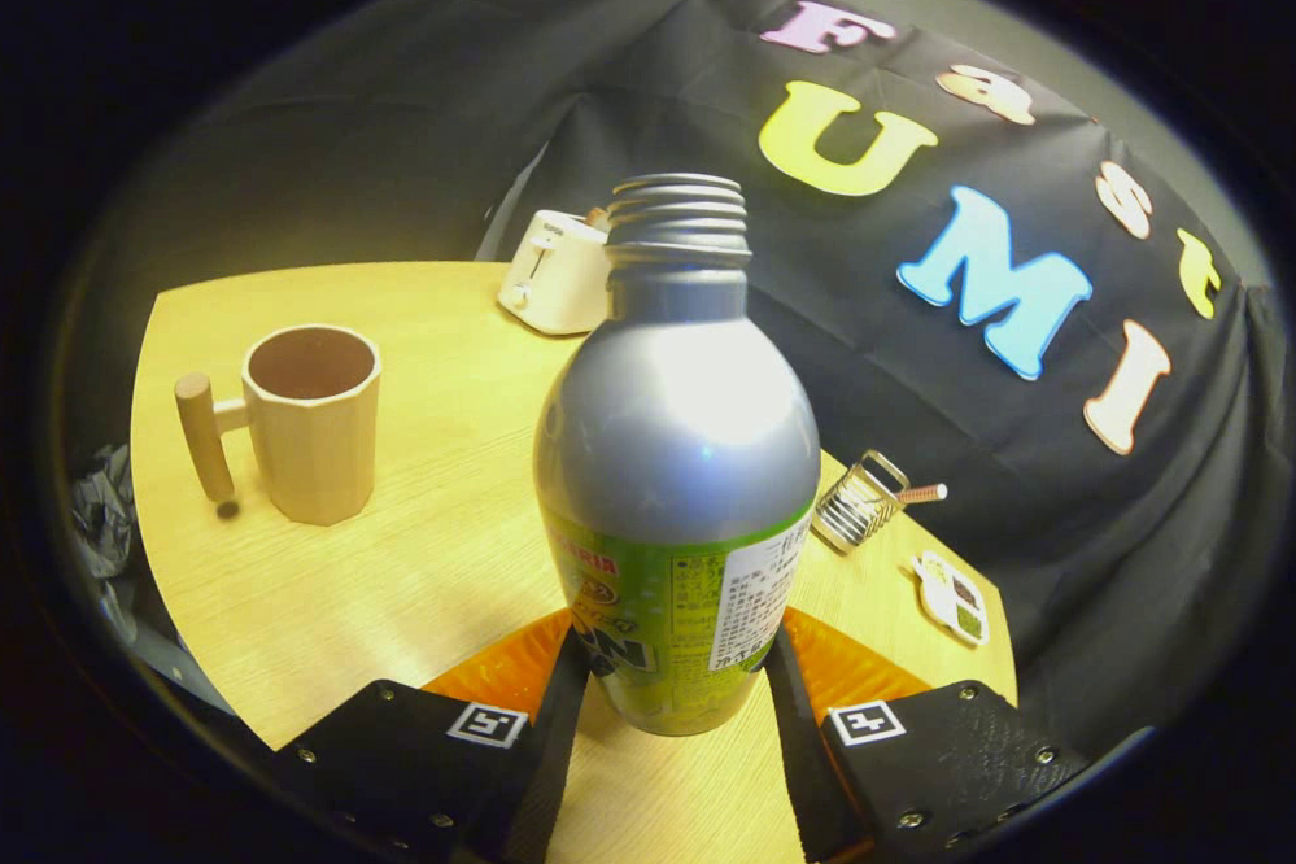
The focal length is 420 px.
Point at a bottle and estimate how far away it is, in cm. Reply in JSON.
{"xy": [675, 437], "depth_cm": 6.8}
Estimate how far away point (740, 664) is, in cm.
10.5
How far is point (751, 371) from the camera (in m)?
0.075
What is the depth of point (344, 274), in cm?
49.1
